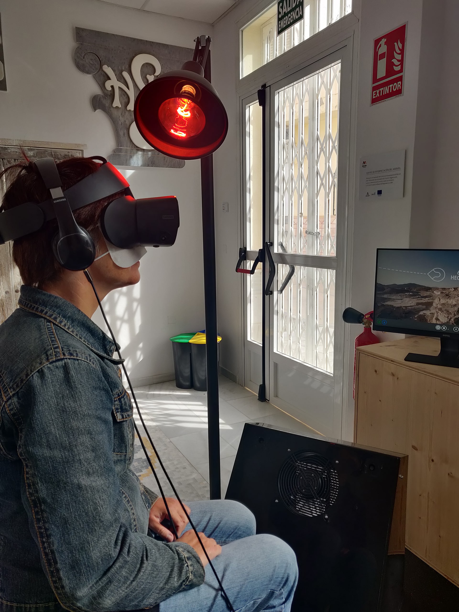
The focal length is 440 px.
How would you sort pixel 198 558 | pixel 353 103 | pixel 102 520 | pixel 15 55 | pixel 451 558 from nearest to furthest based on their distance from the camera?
pixel 102 520
pixel 198 558
pixel 451 558
pixel 353 103
pixel 15 55

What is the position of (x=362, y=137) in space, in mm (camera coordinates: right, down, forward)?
(700, -885, 2320)

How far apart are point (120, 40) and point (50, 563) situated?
3755 mm

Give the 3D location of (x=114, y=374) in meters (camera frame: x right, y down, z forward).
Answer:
(-0.22, 0.13, 0.83)

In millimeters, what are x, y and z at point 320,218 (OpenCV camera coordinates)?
(576, -552, 2783)

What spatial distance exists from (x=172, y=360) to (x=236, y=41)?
2.73m

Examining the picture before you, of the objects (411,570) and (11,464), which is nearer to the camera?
(11,464)

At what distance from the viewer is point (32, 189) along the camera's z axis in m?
0.87

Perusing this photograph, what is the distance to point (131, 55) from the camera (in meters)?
3.50

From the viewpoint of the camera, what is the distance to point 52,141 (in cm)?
335

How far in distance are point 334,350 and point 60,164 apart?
2138 millimetres

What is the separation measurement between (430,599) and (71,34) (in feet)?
13.1

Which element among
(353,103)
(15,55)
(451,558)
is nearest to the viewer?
(451,558)

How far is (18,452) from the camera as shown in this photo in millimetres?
682

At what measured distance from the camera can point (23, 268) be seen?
893mm

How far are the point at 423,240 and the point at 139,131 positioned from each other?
150cm

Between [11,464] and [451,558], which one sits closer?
[11,464]

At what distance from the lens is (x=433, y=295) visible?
170cm

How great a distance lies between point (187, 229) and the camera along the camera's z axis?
3977 millimetres

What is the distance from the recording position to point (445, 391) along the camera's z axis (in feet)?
5.12

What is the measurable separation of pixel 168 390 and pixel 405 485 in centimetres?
290

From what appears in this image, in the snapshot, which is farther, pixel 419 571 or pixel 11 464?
pixel 419 571

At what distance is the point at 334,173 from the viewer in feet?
8.63
